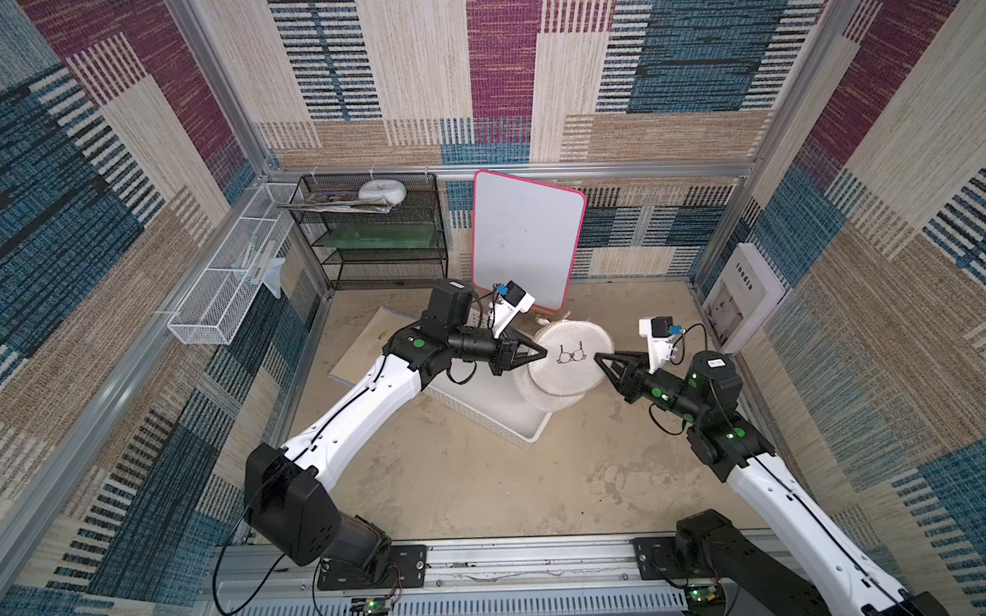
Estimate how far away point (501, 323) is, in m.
0.639
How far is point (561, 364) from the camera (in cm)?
70.9
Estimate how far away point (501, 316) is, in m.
0.644
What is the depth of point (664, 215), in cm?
109.9
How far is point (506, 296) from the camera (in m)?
0.630
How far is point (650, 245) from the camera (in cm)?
117.7
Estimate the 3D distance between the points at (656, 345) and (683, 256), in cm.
69.4
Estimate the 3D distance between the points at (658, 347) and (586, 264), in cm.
62.8
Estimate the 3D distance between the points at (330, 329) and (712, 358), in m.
0.977
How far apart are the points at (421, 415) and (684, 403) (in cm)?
60.4
